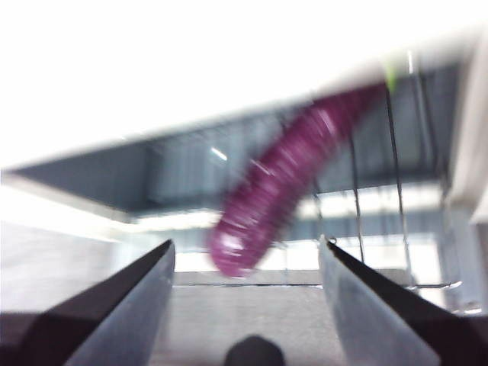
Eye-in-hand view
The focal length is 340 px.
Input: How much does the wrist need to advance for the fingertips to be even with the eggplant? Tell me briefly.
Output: About 5.5 cm, forward only.
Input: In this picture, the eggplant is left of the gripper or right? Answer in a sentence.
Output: It's right for the eggplant.
